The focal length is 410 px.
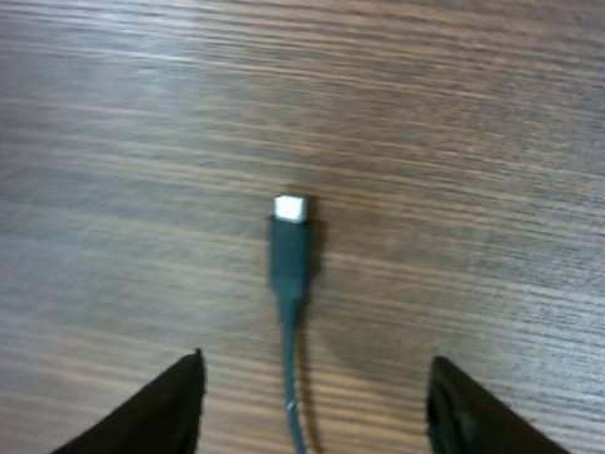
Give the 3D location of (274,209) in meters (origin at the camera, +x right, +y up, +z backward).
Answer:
(-0.008, 0.005, -0.116)

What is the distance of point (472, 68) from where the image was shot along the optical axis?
93 mm

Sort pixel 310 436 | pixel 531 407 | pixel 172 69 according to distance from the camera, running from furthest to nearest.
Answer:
pixel 310 436 → pixel 531 407 → pixel 172 69

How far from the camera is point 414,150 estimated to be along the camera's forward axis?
103mm

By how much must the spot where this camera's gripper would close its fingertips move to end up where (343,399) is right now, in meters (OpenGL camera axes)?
(0.011, -0.025, -0.046)

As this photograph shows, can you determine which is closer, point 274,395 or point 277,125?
point 277,125

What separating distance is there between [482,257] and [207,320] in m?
0.088

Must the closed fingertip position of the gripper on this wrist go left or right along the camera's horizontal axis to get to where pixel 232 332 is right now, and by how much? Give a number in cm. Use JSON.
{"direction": "left", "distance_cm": 2.6}

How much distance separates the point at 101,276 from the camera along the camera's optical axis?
5.40 inches

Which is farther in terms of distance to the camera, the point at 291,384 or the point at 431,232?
the point at 291,384

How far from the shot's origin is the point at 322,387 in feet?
0.461

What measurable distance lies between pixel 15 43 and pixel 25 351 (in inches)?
4.40

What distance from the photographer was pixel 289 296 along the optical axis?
0.402ft

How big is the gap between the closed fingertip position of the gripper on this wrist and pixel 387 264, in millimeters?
39

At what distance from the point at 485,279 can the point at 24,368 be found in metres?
0.173

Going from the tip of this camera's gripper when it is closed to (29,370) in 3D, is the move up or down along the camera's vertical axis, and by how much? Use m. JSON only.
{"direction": "down", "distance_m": 0.021}

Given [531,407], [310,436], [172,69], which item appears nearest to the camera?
[172,69]

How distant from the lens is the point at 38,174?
0.125 m

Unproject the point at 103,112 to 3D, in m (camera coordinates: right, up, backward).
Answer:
(-0.054, 0.031, -0.113)

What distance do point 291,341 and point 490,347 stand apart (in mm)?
62

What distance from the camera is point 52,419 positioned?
0.569ft

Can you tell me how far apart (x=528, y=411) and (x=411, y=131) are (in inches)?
3.94

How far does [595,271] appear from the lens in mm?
107

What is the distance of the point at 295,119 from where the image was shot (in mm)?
105

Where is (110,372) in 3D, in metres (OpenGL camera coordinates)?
(-0.072, -0.055, -0.156)

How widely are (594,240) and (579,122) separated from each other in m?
0.032
